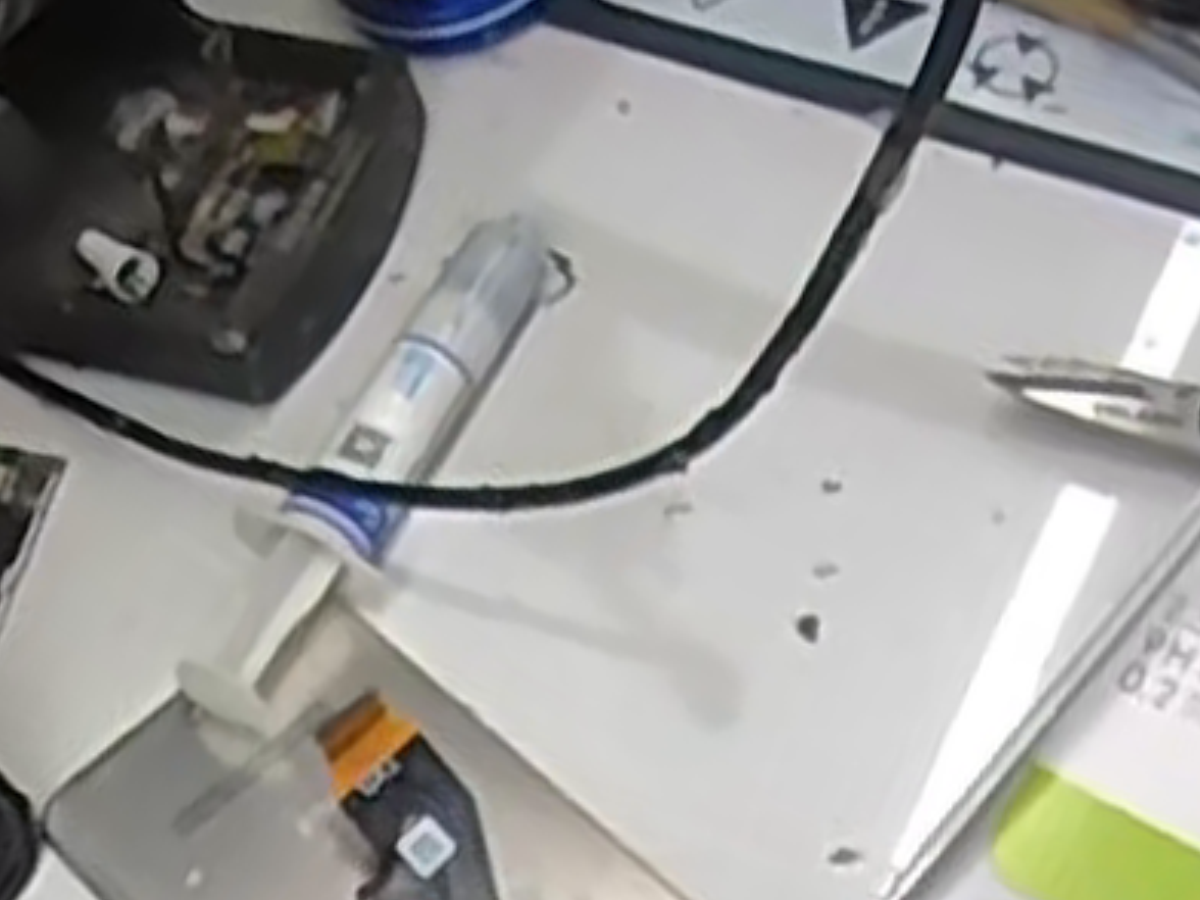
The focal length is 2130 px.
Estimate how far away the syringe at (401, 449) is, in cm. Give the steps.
Opposite edges: (543, 224), (210, 715)
Physical span ≈ 12.9 cm
Apparent span = √((543 − 210)² + (715 − 224)²) = 593 px
Distance = focal length × physical span ÷ apparent span = 2130 × 12.9 ÷ 593 = 46.3 cm
